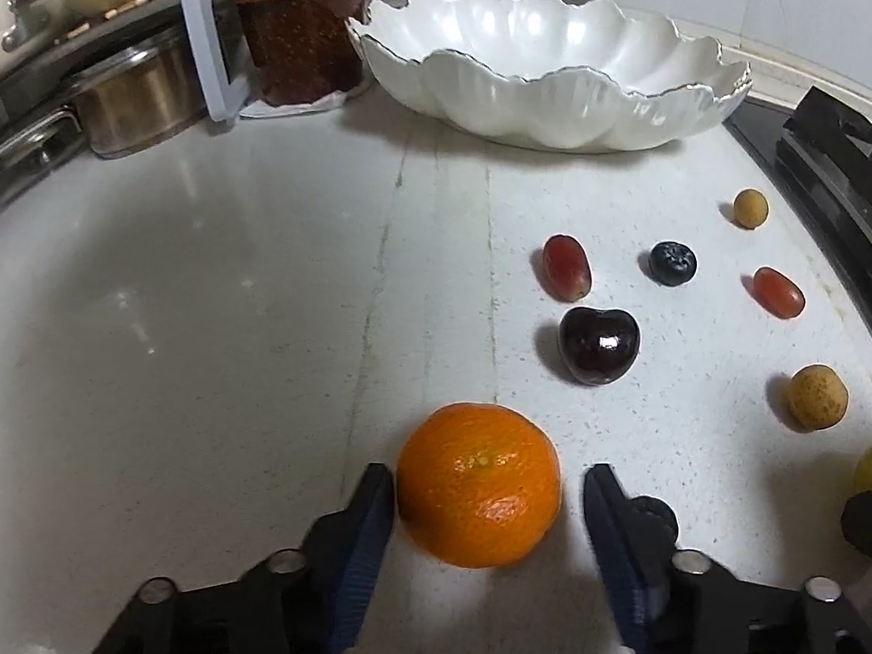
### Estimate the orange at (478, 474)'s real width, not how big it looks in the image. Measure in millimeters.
41 mm.

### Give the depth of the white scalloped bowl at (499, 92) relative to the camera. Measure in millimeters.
198 mm.

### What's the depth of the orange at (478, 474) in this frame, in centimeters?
10.5 cm.

